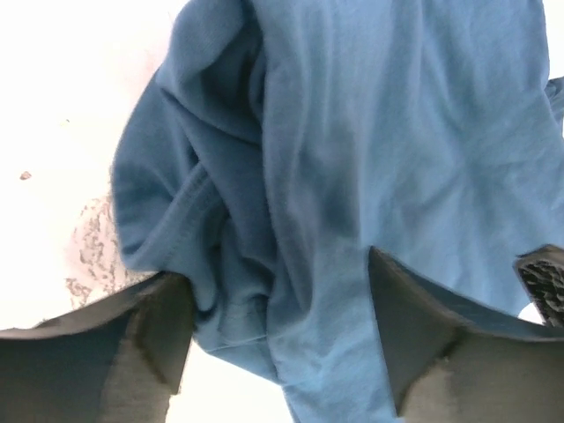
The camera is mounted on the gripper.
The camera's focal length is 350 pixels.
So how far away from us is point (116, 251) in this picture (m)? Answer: About 0.134 m
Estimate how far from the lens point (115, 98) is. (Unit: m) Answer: About 0.127 m
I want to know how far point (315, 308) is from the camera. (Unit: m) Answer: About 0.141 m
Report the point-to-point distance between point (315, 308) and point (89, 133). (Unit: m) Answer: About 0.109 m
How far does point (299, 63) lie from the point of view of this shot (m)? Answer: About 0.117 m
